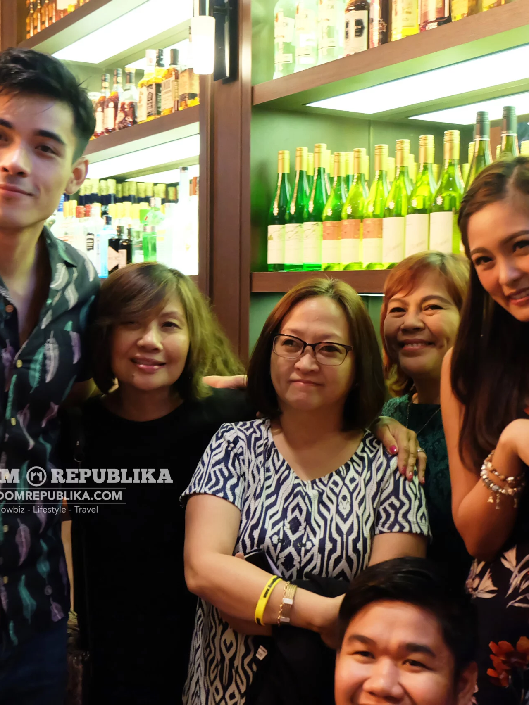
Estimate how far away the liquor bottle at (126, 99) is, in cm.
374.7
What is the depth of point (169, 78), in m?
3.34
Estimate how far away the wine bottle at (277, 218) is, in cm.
281.9
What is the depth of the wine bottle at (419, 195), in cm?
231.7
